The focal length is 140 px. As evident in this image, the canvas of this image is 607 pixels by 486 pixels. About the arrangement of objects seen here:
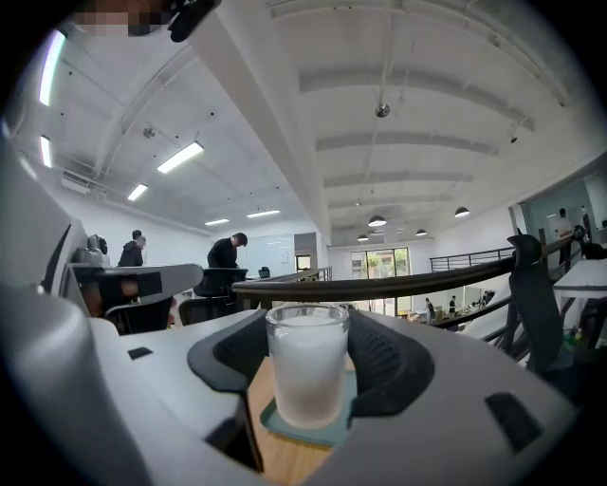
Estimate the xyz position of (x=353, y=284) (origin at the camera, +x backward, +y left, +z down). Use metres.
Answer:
(-0.554, -0.190, 0.175)

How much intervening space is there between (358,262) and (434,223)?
4.802 m

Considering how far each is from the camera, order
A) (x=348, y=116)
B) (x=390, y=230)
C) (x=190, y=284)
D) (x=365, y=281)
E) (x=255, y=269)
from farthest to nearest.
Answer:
(x=390, y=230), (x=255, y=269), (x=348, y=116), (x=365, y=281), (x=190, y=284)

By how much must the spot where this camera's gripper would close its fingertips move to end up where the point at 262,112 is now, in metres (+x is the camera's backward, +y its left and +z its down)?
(-0.693, 0.310, -0.976)

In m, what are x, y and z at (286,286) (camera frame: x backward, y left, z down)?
(-0.612, 0.086, 0.198)

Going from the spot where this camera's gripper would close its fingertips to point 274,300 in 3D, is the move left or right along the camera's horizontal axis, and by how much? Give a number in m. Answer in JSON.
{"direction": "left", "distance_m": 0.139}

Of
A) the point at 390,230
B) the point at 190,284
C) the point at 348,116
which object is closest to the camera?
the point at 190,284

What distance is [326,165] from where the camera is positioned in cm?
374.6

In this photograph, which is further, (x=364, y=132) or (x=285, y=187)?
(x=285, y=187)

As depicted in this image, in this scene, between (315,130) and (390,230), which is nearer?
(315,130)

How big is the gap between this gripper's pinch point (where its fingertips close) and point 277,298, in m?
0.562

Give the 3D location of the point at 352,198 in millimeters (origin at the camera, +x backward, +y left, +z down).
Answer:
(-5556, -1863, -1721)

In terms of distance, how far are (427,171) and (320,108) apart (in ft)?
13.265

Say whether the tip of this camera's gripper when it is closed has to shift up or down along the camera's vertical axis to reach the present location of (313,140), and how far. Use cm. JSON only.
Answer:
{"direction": "up", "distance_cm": 235.9}

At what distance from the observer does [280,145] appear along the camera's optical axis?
1.154 meters

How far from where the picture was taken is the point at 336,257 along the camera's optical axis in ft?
26.749

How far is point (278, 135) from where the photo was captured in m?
1.032

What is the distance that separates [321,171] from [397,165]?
7.607 feet

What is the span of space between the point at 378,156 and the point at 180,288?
442.8 centimetres

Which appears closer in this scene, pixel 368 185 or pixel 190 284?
pixel 190 284

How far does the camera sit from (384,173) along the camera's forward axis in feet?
13.172

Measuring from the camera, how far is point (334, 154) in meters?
3.306

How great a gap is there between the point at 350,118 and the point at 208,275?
3.374 m

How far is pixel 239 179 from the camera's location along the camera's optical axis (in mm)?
4052

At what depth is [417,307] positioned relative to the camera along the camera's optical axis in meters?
6.475

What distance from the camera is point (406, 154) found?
3064 millimetres

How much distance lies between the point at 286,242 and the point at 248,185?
2.631 metres
